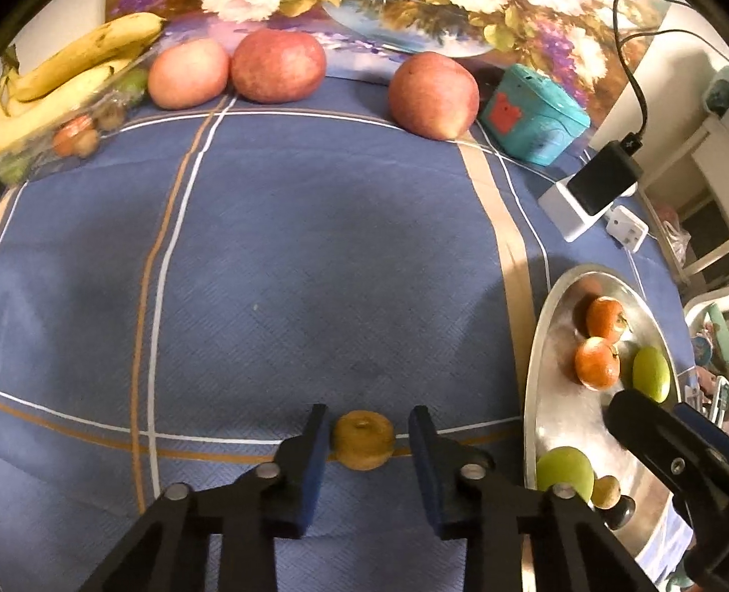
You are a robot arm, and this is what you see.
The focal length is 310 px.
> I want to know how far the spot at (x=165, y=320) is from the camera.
~4.9 inches
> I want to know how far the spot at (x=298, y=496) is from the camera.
~2.6 inches
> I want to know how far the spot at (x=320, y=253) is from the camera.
~6.2 inches
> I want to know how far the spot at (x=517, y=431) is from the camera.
~5.6 inches
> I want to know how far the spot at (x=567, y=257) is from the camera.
~8.5 inches
